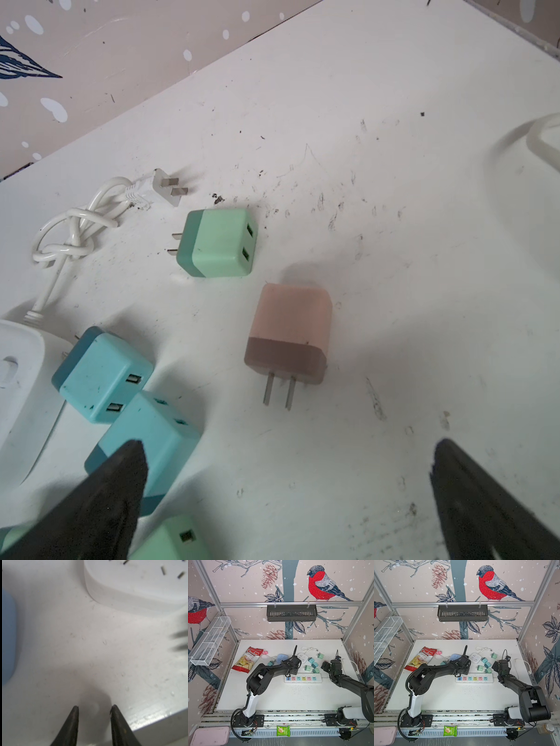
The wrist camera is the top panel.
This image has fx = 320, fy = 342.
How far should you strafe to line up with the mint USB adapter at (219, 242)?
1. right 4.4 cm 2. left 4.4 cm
2. left 4.4 cm
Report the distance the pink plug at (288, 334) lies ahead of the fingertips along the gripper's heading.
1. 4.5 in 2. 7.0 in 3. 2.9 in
3. 2.9 in
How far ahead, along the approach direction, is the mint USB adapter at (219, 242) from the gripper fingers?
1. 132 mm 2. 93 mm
1. 132 mm
